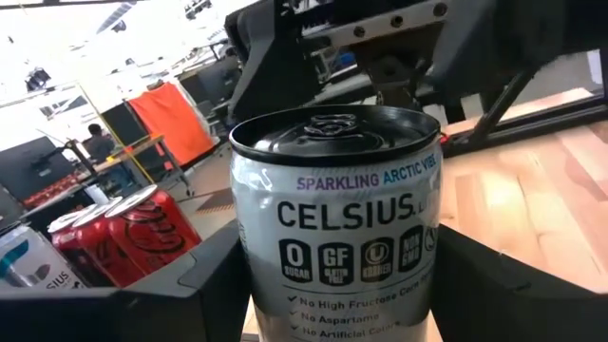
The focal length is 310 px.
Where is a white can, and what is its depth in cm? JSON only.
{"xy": [34, 269], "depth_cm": 24.6}
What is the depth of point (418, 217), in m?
0.07
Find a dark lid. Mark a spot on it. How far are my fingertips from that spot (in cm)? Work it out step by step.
Where the fingertips would meet: pixel (335, 227), depth ≈ 11.0 cm
Dark lid: pixel (324, 136), depth ≈ 6.9 cm
Forward = object depth − fingertip depth = 6.9 − 11.0 = -4.1 cm
Right of the fingertips ≈ -0.6 cm
Down from the fingertips ≈ -2.7 cm
Straight-line distance = √(forward² + right² + down²) = √((-4.1)² + (-0.6)² + (-2.7)²) = 4.9 cm
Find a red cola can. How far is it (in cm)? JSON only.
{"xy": [153, 232], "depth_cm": 28.9}
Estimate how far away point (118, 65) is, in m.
4.51
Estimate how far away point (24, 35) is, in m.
3.80
